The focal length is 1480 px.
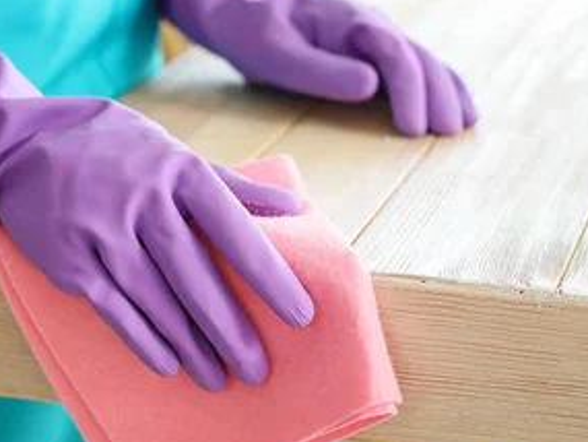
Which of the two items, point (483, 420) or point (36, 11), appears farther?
point (36, 11)

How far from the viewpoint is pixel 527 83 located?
1058mm

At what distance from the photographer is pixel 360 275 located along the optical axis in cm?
71

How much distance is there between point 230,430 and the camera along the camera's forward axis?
0.72 meters

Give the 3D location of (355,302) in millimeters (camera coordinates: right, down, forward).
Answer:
(29, 38, 704)

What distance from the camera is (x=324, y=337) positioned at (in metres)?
0.70

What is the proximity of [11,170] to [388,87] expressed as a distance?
311mm

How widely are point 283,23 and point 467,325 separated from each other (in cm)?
36

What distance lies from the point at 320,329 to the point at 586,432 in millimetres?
134

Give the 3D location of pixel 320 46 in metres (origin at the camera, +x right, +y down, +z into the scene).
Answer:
(0.02, -0.12, 1.02)

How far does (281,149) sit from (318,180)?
0.06m

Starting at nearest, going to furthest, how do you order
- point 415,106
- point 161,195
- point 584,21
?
1. point 161,195
2. point 415,106
3. point 584,21

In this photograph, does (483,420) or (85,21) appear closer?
(483,420)

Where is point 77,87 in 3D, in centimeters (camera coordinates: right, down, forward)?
(-15, -9, 103)

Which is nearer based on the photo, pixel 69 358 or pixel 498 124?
pixel 69 358

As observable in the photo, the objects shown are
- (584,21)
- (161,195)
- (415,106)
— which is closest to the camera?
(161,195)

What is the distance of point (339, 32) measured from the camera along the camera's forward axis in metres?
1.00

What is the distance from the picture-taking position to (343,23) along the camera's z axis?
998mm

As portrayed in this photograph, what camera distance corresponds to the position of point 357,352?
697 mm

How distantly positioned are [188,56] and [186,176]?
447 mm

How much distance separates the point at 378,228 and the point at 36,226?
0.63ft

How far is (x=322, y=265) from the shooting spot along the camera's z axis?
2.33 ft

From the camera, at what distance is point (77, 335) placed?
2.38 ft
